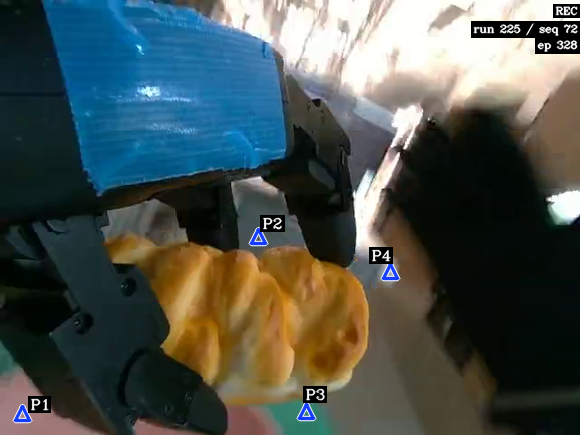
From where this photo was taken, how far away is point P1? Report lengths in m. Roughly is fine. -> 0.21 m
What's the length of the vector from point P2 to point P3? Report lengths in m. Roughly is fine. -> 0.52 m
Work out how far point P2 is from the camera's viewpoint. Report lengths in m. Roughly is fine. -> 0.91 m
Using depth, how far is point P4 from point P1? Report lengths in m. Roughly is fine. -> 1.00 m
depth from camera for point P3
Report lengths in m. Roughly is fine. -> 0.44 m
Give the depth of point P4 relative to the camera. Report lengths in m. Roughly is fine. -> 1.09 m
